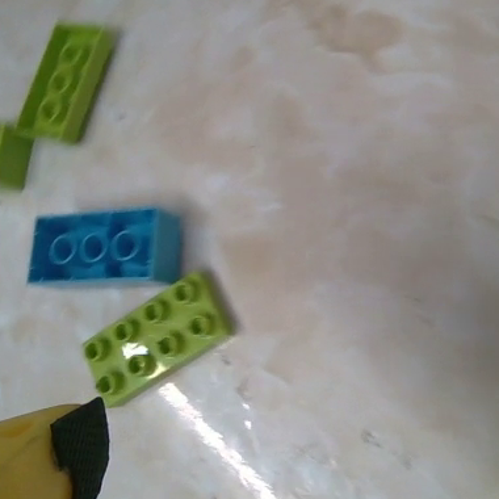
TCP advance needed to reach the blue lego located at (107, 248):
132 mm
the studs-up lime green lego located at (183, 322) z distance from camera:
220 mm
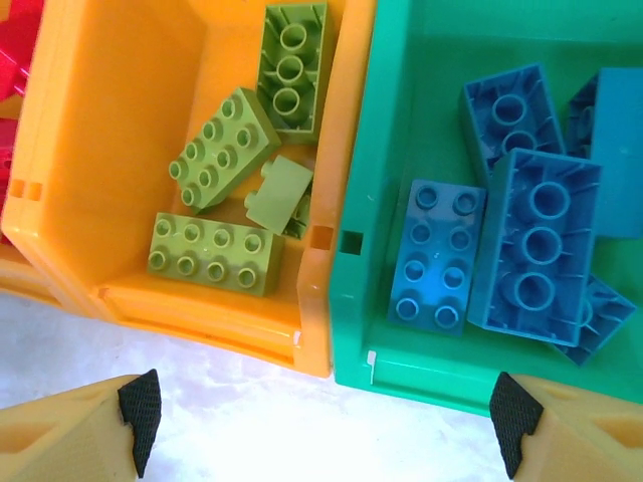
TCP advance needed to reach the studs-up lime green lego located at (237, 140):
111 mm
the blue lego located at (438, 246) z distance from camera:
167 mm
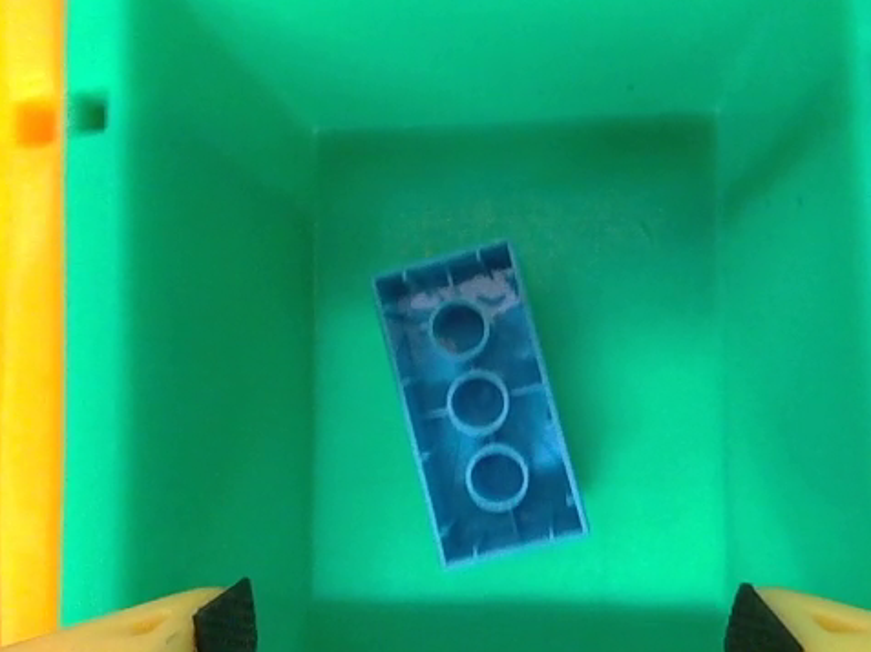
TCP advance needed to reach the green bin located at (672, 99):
97 mm
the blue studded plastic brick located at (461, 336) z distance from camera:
153 mm
